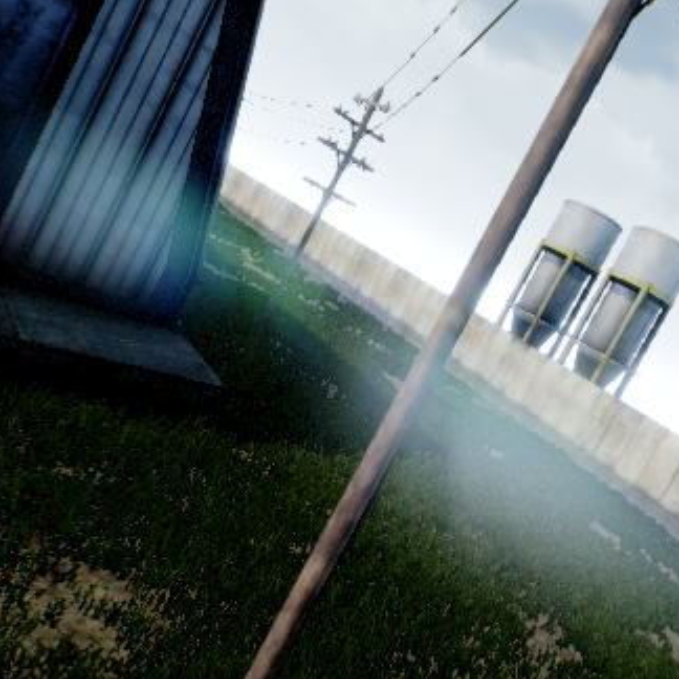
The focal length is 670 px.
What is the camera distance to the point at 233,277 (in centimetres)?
3391

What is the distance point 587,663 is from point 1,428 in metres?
10.8

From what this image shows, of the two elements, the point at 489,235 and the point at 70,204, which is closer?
the point at 489,235

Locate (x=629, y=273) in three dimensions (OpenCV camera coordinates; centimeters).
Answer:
(1669, -377, 3607)

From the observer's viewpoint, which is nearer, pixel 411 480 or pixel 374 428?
pixel 411 480

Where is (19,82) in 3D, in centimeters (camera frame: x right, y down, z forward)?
(-633, -526, 1500)

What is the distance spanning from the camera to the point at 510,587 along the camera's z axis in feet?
46.2

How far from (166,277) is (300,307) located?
16.3 m

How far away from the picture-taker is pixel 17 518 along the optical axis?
968 cm

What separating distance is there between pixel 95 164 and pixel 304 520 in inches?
373

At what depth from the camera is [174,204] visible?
17516 millimetres

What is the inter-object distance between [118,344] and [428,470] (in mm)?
8663

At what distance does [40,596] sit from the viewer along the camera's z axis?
8.60 m

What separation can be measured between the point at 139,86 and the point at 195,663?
41.1 ft

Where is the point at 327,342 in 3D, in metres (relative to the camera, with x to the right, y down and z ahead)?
(-0.26, 0.13, 28.82)

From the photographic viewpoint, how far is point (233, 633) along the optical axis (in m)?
9.06

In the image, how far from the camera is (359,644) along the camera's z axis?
980cm

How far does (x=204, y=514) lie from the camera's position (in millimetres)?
11556

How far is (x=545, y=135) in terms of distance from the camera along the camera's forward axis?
15.8 feet

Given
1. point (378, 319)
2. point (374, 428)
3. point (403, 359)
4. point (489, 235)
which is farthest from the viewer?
point (378, 319)

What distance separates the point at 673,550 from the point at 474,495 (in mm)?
9979

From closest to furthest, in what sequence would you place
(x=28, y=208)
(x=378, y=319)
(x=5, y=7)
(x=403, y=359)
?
(x=5, y=7)
(x=28, y=208)
(x=403, y=359)
(x=378, y=319)

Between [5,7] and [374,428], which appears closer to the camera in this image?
[5,7]
